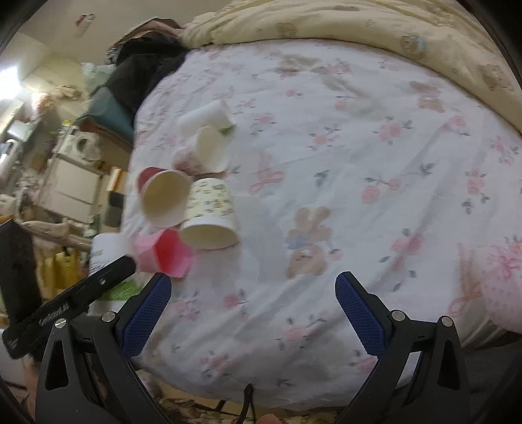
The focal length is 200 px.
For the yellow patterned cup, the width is six centimetres.
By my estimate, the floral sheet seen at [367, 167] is nineteen centimetres from the camera.
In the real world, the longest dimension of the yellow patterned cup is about nine centimetres.
